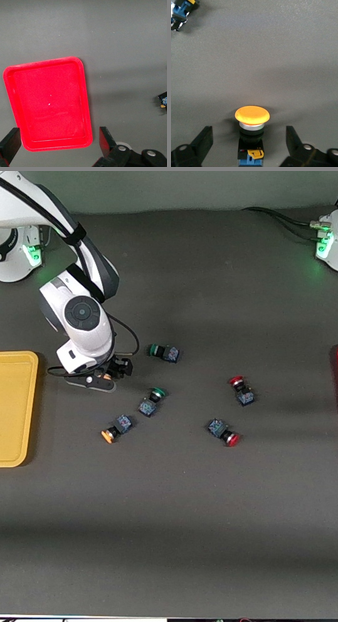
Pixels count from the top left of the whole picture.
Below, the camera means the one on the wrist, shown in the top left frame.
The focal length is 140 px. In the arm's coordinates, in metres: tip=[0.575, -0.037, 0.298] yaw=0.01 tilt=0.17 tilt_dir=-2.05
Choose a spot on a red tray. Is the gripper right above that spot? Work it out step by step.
Red tray: pixel (48, 104)
Going straight down, the gripper lands at: (72, 82)
Offset right in the picture ≈ -0.088 m
Offset up in the picture ≈ -0.083 m
Picture right, in the arm's axes = (cos(yaw), sin(yaw)) = (cos(0.01), sin(0.01)) = (1.000, 0.010)
Picture up, in the arm's axes = (-sin(yaw), cos(yaw)) = (-0.010, 1.000)
Move = offset right × picture right + offset up × picture up = -0.088 × (1.000, 0.010) + (-0.083) × (-0.010, 1.000) = (-0.087, -0.084) m
Goal = tip + move = (0.575, -0.037) + (-0.087, -0.084) = (0.488, -0.121) m
Distance to move = √((-0.087)² + (-0.084)²) = 0.121 m
Lined up (within 0.02 m)? 0.121 ≥ 0.02, so no
